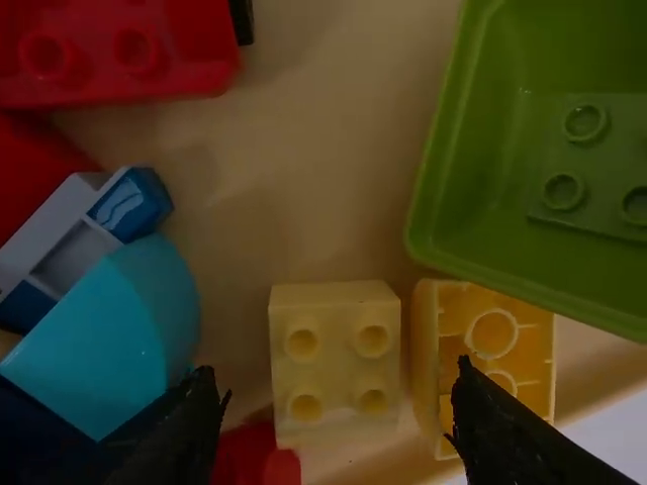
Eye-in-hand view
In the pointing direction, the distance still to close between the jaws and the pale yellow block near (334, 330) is 0.4 in.
